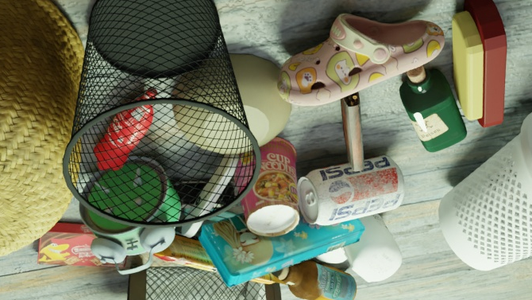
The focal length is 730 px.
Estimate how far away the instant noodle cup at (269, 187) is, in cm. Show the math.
Opposite edges: (274, 137), (280, 235)
Actual size ≈ 13.2 cm
Size in pixels = sqrt((280 - 274)^2 + (235 - 137)^2) = 98 px
Distance = focal length * actual size / size in pixels = 730 * 13.2 / 98 = 98.3 cm
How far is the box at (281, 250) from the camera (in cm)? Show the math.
Opposite edges: (217, 269), (360, 220)
Actual size ≈ 21.2 cm
Size in pixels = sqrt((360 - 217)^2 + (269 - 220)^2) = 151 px
Distance = focal length * actual size / size in pixels = 730 * 21.2 / 151 = 102.5 cm
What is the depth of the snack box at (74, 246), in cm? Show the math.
Opposite edges: (37, 261), (103, 264)
Actual size ≈ 10.0 cm
Size in pixels = sqrt((103 - 37)^2 + (264 - 261)^2) = 66 px
Distance = focal length * actual size / size in pixels = 730 * 10.0 / 66 = 110.6 cm
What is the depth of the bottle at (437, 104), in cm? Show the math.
Opposite edges: (425, 68), (454, 144)
Actual size ≈ 10.3 cm
Size in pixels = sqrt((454 - 425)^2 + (144 - 68)^2) = 81 px
Distance = focal length * actual size / size in pixels = 730 * 10.3 / 81 = 92.8 cm
